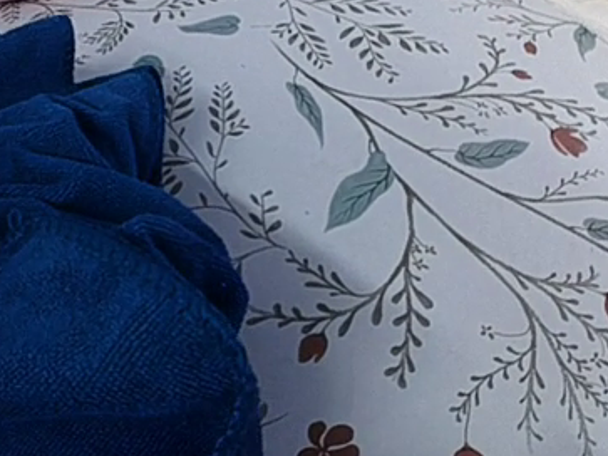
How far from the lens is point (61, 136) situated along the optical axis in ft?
0.494

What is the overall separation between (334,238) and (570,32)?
0.570 feet

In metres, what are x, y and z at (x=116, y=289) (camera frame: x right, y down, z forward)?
(-0.037, 0.012, 0.109)

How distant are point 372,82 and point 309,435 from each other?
0.485ft

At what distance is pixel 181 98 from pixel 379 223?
106 mm

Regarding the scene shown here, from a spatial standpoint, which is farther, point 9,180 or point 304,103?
point 304,103

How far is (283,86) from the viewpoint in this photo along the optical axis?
237 mm

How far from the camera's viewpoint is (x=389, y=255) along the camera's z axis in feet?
0.598

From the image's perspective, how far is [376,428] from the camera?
148 millimetres

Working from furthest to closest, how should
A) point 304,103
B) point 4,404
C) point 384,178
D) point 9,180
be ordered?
point 304,103
point 384,178
point 9,180
point 4,404

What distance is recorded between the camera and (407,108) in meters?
0.224

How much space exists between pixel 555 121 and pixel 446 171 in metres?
0.058

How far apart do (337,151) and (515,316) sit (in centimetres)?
8.8

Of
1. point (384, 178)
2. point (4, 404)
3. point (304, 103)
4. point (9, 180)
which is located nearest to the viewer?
point (4, 404)

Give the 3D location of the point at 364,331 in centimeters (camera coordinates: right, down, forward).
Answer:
(1.8, 3.0, 16.6)

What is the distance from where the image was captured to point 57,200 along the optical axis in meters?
0.135

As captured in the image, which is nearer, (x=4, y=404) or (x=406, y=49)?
(x=4, y=404)

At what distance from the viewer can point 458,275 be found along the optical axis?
17.6 centimetres

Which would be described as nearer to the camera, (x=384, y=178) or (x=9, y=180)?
(x=9, y=180)

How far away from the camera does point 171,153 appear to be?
0.217 m

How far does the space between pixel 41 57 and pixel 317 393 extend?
0.150m

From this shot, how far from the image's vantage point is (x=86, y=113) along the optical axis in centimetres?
16.4

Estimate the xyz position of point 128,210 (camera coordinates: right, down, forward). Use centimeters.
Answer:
(-4.5, -0.5, 14.0)
